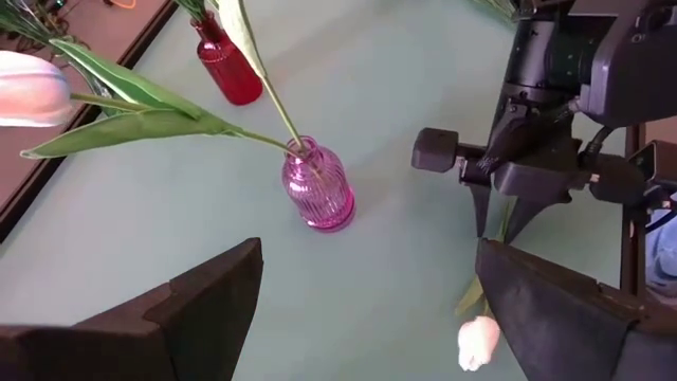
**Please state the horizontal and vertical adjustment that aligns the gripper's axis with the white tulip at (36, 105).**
13.4 cm to the left, then 4.2 cm up.

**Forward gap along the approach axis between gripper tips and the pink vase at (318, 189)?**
Approx. 20.7 cm.

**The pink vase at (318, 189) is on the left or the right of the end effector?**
Left.

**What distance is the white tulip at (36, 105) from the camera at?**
Approx. 13.7 cm.

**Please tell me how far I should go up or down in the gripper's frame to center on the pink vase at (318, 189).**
5.1 cm down.

